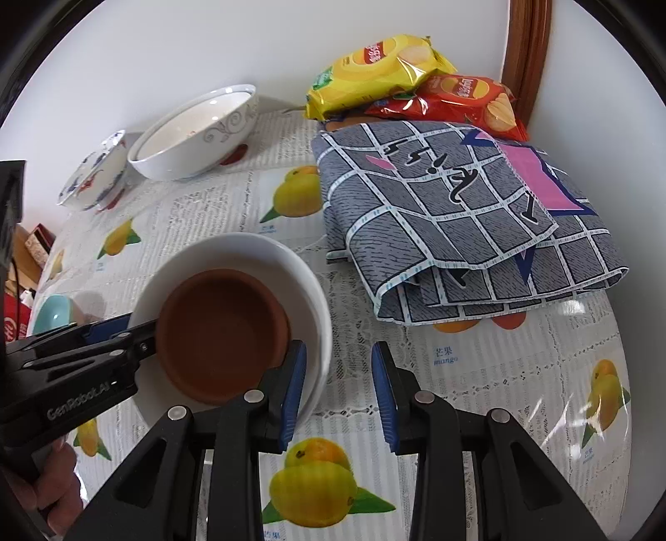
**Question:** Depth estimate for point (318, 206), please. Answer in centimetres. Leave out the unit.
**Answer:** 22.3

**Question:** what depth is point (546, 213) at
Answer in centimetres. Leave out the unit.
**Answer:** 15.7

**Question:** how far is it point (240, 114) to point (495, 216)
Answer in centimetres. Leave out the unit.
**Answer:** 27.6

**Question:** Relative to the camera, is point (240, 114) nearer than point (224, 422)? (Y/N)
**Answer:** N

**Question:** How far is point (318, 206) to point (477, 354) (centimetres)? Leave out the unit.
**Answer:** 17.7

